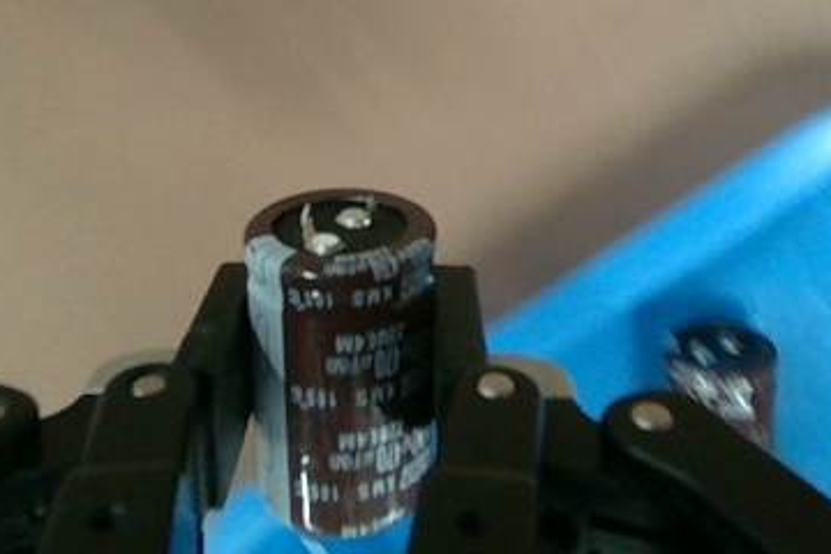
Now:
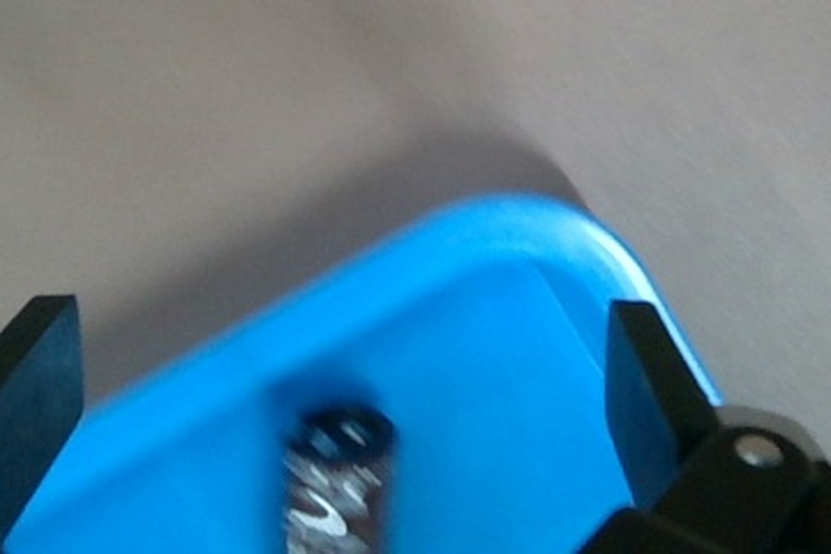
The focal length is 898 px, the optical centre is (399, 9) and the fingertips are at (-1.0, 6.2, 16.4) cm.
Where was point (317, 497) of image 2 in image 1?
[705, 402]
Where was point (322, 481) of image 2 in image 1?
[707, 387]
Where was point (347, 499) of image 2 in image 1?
[734, 404]
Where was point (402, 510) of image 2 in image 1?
[781, 416]
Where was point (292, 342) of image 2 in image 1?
[658, 264]
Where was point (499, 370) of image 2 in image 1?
out of view
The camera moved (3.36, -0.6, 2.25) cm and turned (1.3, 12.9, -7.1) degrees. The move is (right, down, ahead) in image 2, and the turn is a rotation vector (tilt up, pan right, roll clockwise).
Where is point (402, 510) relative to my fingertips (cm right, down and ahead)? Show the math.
In image 1: (781, 416)
Lens distortion: small
With the camera's turn undone = (781, 416) rotated by (-1.3, -12.9, 7.1) degrees = (512, 445)
Shift in x = 512 − 402 = 110 px
Pixels from centre = 512 − 399 = 113 px
Depth = (focal length × move right − pixels from centre × move ahead) / shift = (898 × 3.36 − 113 × 2.25) / 110 = (3017.28 − 254.25) / 110 = 2763.03 / 110 = 25.1 cm
Right of the camera = (x − centre x) × depth / focal length = (402 − 399) × 25.1 / 898 = 0.1 cm
Down from the camera = (y − centre y) × depth / focal length = (510 − 9) × 25.1 / 898 = 14.0 cm
Offset = (right, down, depth) − fingertips = (0.1, 14.0, 25.1) − (-1.0, 6.2, 16.4) = (1.1, 7.8, 8.7) cm
If I closed now, would that point be between the fingertips? no
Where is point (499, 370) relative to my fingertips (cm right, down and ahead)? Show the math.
In image 1: out of view, so can't triangulate
Depth by eye ≈ 24.1 cm
Right of the camera = (x − centre x) × depth / focal length = (499 − 399) × 24.1 / 898 = 2.7 cm
Down from the camera = (y − centre y) × depth / focal length = (370 − 9) × 24.1 / 898 = 9.7 cm
Offset = (right, down, depth) − fingertips = (2.7, 9.7, 24.1) − (-1.0, 6.2, 16.4) = (3.7, 3.5, 7.7) cm
If I closed now, would that point be between the fingertips? no
